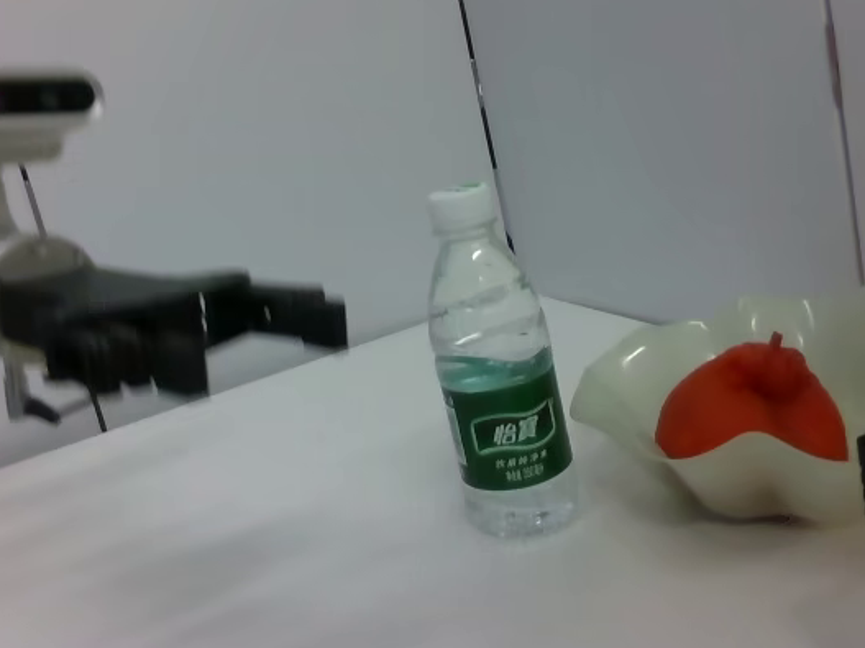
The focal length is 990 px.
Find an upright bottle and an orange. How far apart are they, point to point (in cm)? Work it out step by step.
Upright bottle: at (508, 383), depth ~ 48.1 cm
Orange: at (744, 406), depth ~ 46.1 cm
Difference across the image ~ 10.7 cm
Depth difference = 48.1 - 46.1 = 2.0 cm
Total distance = sqrt(difference across the image**2 + depth difference**2) = sqrt(10.7**2 + 2.0**2) = 10.9 cm
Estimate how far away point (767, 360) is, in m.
0.474
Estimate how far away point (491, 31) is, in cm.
87.1
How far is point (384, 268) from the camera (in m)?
0.914
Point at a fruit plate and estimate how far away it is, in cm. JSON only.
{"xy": [637, 389], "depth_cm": 56.5}
